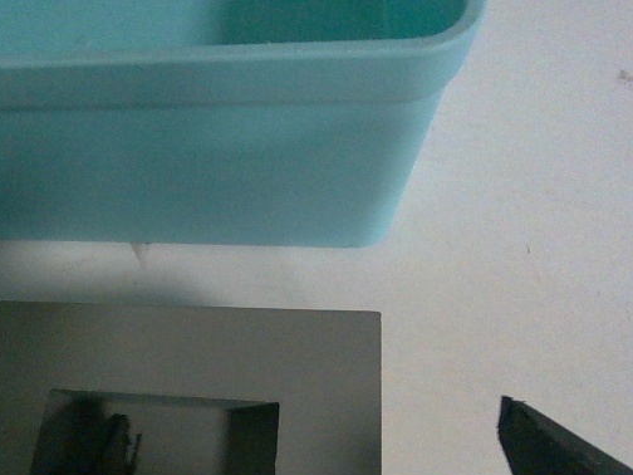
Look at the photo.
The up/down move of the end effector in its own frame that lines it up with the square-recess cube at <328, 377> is 0.7 cm up.
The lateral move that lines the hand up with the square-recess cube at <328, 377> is 0.7 cm right.
